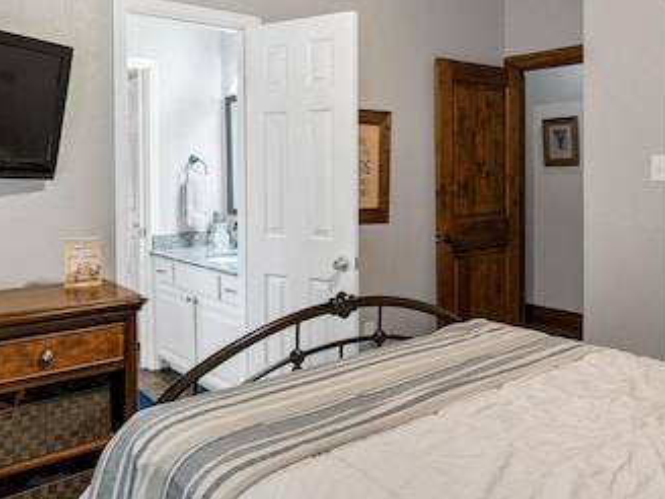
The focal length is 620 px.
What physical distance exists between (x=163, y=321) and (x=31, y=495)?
2.28m

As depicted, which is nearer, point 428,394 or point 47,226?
point 428,394

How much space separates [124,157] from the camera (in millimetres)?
2749

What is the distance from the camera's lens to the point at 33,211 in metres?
2.52

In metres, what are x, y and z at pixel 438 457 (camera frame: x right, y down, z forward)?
(0.21, 0.40, 1.25)

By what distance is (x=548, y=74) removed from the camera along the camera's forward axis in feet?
17.1

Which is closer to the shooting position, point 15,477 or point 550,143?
point 15,477

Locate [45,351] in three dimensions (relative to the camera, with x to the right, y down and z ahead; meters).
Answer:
(-0.95, 0.33, 2.13)

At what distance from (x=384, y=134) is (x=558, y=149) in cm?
223

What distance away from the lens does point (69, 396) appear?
87.9 inches

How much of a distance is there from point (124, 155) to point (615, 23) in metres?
2.48

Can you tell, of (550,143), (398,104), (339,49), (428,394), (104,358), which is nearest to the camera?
(428,394)

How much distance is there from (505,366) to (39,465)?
1570 mm

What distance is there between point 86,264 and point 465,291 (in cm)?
253

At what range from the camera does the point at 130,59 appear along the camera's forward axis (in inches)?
169

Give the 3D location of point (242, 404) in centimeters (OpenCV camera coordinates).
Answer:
(-21, 36, 152)

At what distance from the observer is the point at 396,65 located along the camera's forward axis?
12.1 ft

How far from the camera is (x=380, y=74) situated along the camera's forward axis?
3.62 meters

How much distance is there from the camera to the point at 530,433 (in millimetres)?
1379

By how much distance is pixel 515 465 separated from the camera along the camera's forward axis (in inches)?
48.4

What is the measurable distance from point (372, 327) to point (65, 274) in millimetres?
1725

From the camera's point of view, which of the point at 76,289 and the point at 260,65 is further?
the point at 260,65

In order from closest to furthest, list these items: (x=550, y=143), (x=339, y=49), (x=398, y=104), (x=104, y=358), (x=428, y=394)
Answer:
1. (x=428, y=394)
2. (x=104, y=358)
3. (x=339, y=49)
4. (x=398, y=104)
5. (x=550, y=143)
